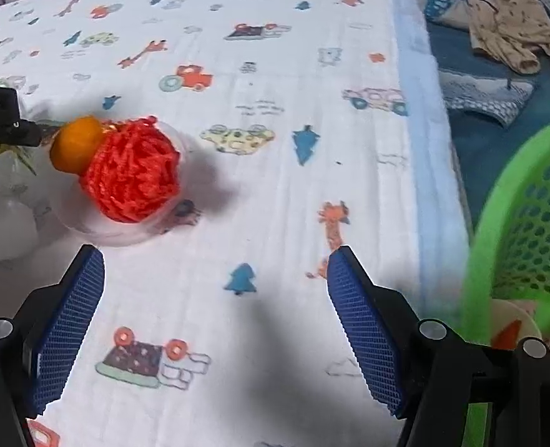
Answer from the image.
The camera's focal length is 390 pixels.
Which lies at a shorter distance from the camera: the spot at x=471, y=103 or the spot at x=100, y=147?
A) the spot at x=100, y=147 B) the spot at x=471, y=103
A
Which is the more distant of the spot at x=25, y=217 and the spot at x=87, y=205?
A) the spot at x=25, y=217 B) the spot at x=87, y=205
B
Is the spot at x=283, y=38 further away from the camera than the spot at x=376, y=245?
A) No B) Yes
B
How far does the camera sit from the spot at x=477, y=188?
A) 56.5 centimeters B) 36.5 centimeters C) 135.8 centimeters D) 87.6 centimeters
A
